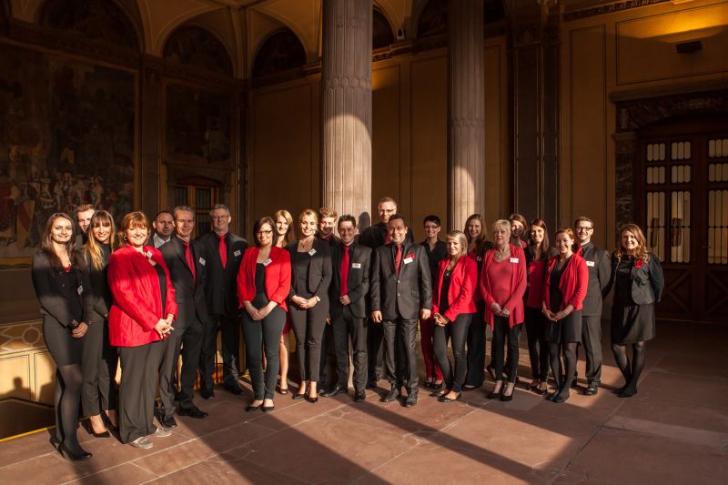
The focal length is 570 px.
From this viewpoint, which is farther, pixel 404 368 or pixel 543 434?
pixel 404 368

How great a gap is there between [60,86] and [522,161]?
34.9 ft

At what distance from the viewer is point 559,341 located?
5.37m

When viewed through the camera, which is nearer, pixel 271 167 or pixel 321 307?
pixel 321 307

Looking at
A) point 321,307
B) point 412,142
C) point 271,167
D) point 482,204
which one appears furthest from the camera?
point 271,167

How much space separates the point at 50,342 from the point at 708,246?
10.3 meters

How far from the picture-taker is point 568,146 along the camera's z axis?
1117 centimetres

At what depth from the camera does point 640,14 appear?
1041 cm

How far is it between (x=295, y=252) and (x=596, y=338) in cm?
302

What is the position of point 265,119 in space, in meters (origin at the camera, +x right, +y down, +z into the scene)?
(-2.87, -3.57, 16.62)

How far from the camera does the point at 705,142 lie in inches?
393

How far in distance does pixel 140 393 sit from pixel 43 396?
3058 mm

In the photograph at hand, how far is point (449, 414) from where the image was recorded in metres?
4.88

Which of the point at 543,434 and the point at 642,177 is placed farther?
the point at 642,177

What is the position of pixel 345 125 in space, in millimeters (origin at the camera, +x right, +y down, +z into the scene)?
(-198, -1245, 6070)

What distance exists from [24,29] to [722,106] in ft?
46.3

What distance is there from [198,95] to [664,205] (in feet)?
39.8

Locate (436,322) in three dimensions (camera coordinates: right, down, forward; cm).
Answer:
(68, 75, 537)

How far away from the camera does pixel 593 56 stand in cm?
1085

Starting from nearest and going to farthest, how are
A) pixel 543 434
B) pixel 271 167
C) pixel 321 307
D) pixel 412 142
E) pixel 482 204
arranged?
pixel 543 434
pixel 321 307
pixel 482 204
pixel 412 142
pixel 271 167

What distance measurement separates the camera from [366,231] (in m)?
5.96

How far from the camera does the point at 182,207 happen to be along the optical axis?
16.8ft

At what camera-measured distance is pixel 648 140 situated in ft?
34.6
